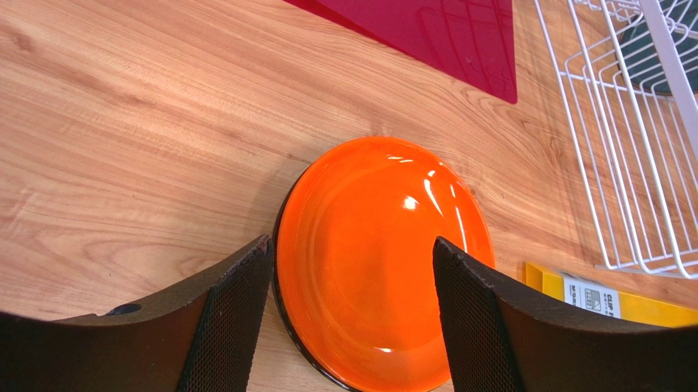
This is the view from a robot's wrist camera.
Is the gap between the fingertips and the orange plate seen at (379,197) smaller than 2.3 inches?
no
